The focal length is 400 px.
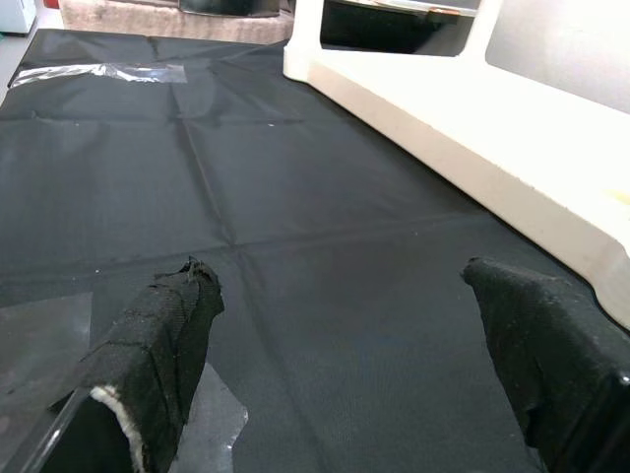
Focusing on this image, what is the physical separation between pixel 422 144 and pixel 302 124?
0.381 feet

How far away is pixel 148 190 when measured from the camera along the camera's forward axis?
10.12 inches

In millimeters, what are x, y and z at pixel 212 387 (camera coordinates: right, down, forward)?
(-41, 57, 155)

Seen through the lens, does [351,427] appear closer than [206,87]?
Yes

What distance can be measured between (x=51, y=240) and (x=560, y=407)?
0.232 meters

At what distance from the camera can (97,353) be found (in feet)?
0.205

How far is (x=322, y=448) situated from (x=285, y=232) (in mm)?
129

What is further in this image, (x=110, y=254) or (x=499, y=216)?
(x=499, y=216)

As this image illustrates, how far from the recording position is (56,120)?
0.321 metres

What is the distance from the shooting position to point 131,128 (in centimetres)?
32.6

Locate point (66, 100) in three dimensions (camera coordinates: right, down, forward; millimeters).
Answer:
(-226, -127, 357)

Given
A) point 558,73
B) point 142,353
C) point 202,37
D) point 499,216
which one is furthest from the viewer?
point 202,37

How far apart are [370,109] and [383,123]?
29 millimetres

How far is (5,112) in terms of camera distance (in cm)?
32.0

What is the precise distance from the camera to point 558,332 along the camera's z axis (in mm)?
68

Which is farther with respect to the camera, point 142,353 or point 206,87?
point 206,87

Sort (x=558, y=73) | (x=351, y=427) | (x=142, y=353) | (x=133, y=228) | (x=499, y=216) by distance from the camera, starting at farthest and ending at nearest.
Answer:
(x=558, y=73), (x=499, y=216), (x=133, y=228), (x=351, y=427), (x=142, y=353)

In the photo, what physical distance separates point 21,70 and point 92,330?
0.382 m

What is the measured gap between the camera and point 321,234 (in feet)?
0.808

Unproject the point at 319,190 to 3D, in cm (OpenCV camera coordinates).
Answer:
(0.1, -3.6, 29.0)

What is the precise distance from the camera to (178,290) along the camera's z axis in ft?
0.263

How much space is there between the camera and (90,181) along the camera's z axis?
256mm

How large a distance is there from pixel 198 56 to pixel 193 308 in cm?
55.2
